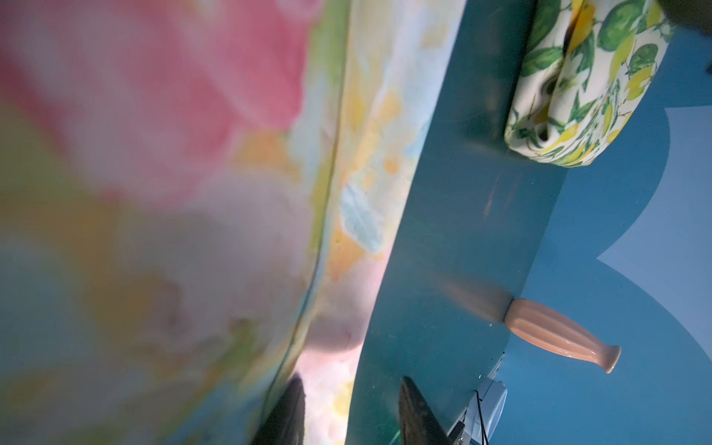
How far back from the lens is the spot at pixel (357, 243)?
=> about 0.093 metres
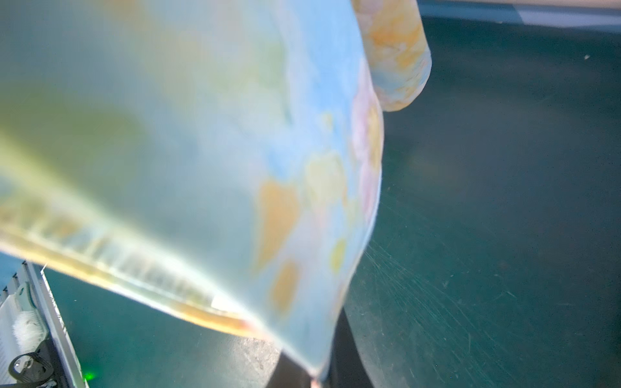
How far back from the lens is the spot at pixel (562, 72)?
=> about 0.254 metres
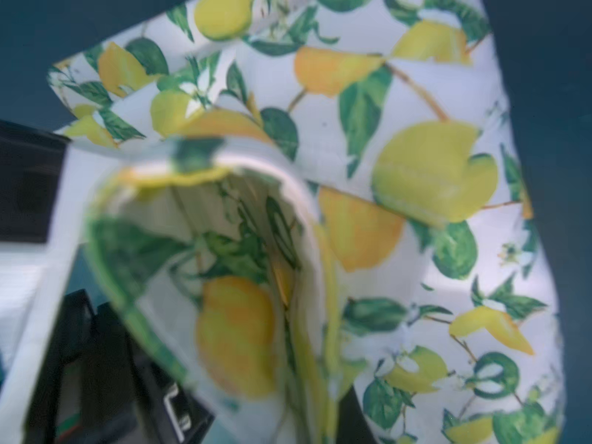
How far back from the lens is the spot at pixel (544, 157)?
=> about 0.109 metres
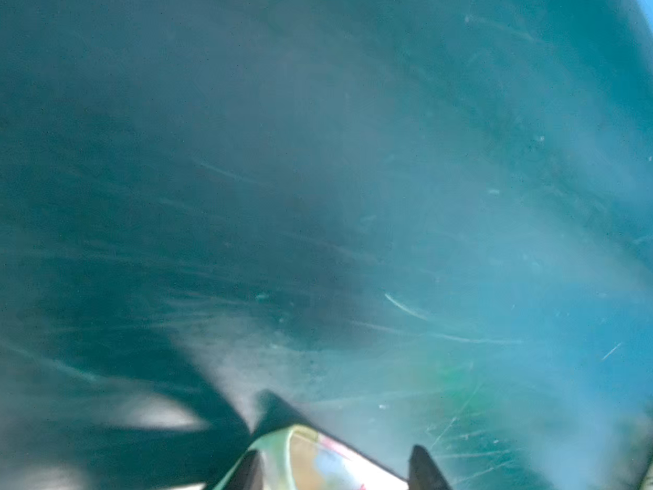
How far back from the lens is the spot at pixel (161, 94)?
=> about 0.070 metres
